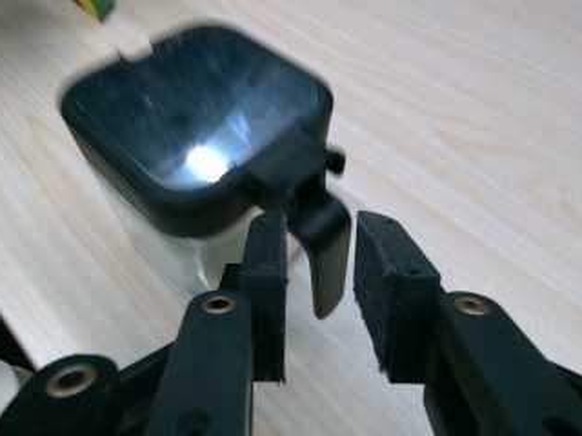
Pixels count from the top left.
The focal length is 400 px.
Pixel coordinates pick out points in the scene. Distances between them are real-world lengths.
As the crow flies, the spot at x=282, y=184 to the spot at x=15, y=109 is 0.235 metres.
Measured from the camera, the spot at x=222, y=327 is 0.064 metres away.
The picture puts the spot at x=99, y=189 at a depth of 0.214 metres.
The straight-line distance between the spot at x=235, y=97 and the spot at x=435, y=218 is 0.134 metres.
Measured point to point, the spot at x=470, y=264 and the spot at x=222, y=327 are 0.169 metres apart.
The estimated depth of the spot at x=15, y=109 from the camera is 0.246 metres.
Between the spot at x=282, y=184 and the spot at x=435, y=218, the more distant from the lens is the spot at x=435, y=218.
